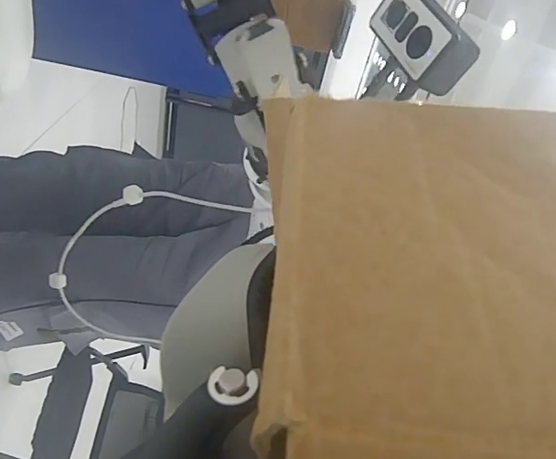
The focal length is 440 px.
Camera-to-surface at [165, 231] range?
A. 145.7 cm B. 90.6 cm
B. 90.6 cm
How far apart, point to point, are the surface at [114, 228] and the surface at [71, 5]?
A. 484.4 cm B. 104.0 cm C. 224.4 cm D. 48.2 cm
D. 48.2 cm
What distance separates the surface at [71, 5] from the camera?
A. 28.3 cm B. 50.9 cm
B. 50.9 cm
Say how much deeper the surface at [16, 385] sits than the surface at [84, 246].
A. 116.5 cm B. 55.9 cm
A. 116.5 cm
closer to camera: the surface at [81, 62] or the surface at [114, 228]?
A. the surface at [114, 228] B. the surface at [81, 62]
B. the surface at [81, 62]
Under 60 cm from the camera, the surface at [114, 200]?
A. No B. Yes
A. No
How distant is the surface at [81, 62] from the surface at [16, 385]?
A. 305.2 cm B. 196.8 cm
B. 196.8 cm
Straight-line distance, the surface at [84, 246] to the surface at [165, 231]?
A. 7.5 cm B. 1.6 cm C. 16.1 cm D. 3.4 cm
C. 16.1 cm
